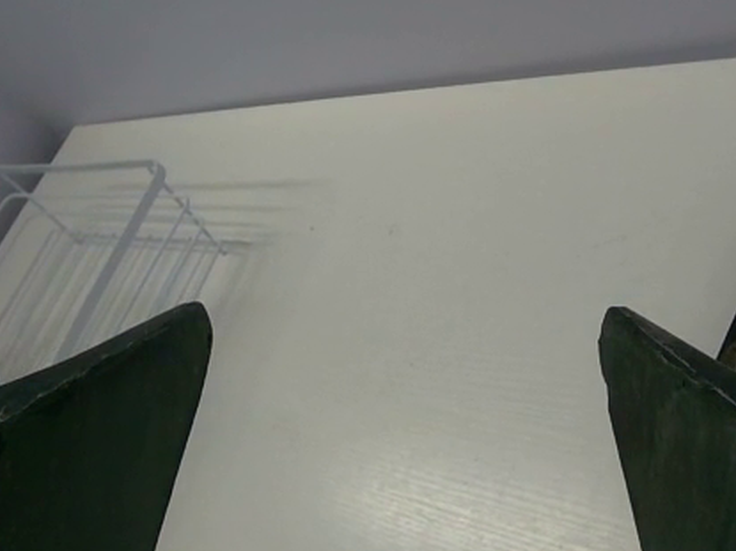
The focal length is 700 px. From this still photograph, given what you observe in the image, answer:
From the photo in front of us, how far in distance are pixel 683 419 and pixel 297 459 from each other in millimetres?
414

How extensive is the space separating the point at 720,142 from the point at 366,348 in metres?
0.276

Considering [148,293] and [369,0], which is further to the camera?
[148,293]

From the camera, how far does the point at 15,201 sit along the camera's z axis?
0.934 metres

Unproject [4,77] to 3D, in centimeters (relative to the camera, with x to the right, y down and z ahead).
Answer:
(-45.4, -25.0, 89.3)

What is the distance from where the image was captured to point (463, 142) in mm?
546

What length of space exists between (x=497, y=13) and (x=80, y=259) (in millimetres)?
512

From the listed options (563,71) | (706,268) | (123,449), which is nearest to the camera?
(123,449)

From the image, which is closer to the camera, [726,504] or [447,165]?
[726,504]

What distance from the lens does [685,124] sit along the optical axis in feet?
1.458

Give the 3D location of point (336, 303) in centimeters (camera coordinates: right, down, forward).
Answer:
(-2.3, 2.1, 53.7)

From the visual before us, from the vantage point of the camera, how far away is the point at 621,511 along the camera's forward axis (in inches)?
14.11

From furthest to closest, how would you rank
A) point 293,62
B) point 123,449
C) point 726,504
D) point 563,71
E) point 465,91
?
1. point 293,62
2. point 465,91
3. point 563,71
4. point 123,449
5. point 726,504

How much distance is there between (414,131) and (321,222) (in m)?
0.109

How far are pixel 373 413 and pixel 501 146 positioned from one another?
0.724ft

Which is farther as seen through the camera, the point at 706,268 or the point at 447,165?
the point at 447,165

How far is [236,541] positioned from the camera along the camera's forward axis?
0.483 metres

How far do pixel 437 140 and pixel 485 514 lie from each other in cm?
29.7

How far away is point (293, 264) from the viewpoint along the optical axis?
58.4 cm

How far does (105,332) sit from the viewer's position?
677mm

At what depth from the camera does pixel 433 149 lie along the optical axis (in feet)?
1.836

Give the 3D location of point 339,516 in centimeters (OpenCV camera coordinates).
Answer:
(-1.7, 15.1, 44.8)

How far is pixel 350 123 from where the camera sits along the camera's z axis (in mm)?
635
